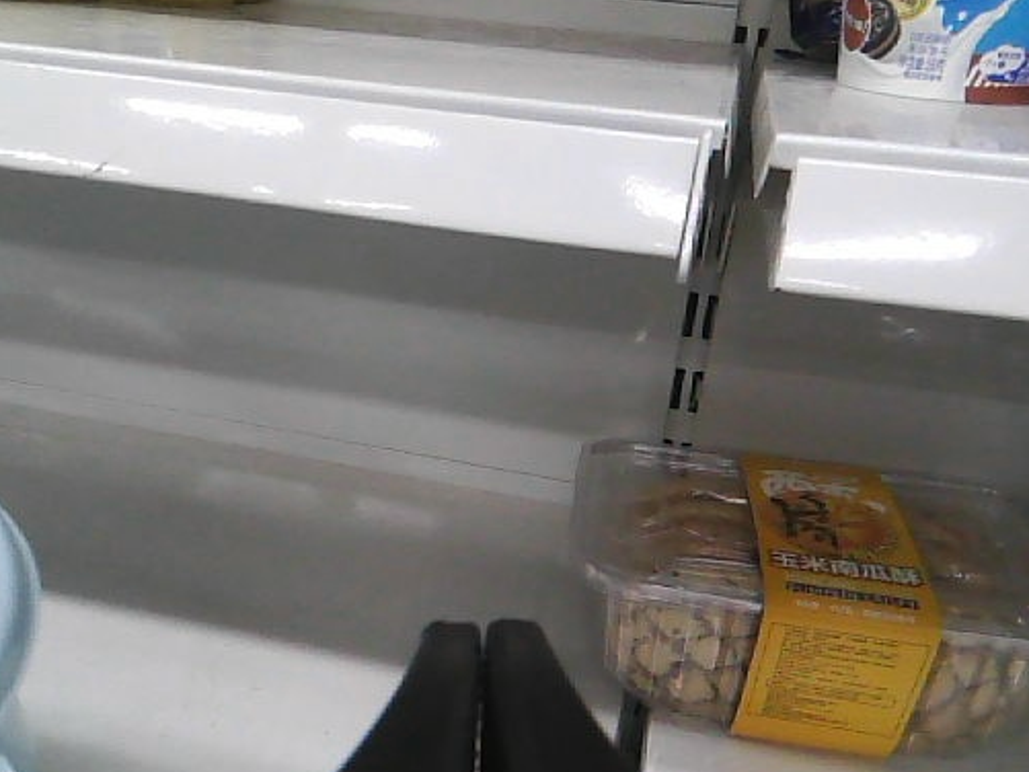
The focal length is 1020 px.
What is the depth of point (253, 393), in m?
0.726
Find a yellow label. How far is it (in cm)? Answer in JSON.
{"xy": [849, 637], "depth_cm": 43.8}
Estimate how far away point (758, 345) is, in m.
0.614
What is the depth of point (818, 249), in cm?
22.0
